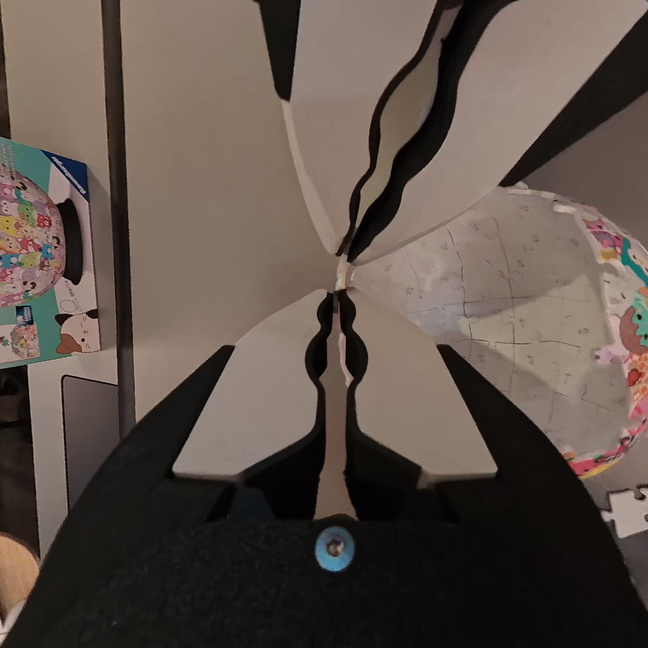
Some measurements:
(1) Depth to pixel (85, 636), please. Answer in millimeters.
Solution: Approx. 43 mm
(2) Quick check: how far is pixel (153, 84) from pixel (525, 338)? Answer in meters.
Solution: Approx. 0.364 m
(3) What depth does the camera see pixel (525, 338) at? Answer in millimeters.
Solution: Approx. 101 mm
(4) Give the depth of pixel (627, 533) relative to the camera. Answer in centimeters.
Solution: Approx. 19.1 cm
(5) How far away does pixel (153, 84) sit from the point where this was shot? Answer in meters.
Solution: Approx. 0.300 m
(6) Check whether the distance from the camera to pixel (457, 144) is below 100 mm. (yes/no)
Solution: Yes
